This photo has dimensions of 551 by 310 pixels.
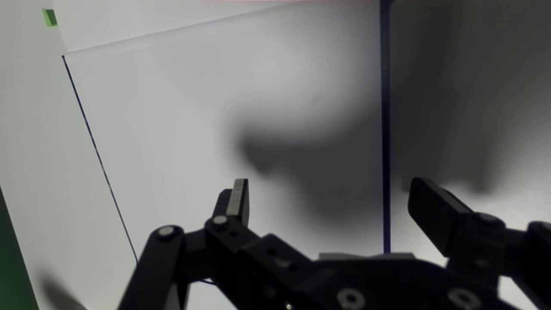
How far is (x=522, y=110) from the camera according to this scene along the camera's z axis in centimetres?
14.2

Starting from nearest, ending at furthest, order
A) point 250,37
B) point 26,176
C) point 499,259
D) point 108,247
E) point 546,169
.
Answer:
point 499,259 → point 546,169 → point 250,37 → point 108,247 → point 26,176

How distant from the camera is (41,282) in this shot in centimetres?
39.6

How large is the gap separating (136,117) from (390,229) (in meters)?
0.214

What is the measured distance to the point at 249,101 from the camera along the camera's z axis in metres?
0.201

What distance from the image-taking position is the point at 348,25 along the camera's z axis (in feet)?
0.540

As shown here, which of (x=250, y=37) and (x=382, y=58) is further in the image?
(x=250, y=37)

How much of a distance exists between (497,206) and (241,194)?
5.30 inches

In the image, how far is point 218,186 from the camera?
0.749 ft

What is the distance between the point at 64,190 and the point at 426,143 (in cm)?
35.3

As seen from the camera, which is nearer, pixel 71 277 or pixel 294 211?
pixel 294 211

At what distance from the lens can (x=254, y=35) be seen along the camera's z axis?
7.42 inches

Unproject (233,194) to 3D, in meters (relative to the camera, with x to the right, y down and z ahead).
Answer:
(-0.018, 0.020, 0.144)

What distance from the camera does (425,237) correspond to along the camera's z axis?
0.571 ft

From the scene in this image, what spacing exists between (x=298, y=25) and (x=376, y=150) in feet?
0.286

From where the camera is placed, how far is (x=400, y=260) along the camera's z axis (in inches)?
3.50

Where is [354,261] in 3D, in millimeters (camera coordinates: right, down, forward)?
(25, 33, 89)

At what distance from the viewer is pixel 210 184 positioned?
23.1 centimetres

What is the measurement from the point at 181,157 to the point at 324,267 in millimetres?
177

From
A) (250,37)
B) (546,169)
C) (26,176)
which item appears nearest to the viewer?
(546,169)

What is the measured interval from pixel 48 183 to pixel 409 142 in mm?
371

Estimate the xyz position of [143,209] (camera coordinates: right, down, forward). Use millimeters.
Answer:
(-117, 50, 271)

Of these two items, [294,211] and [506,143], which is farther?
[294,211]
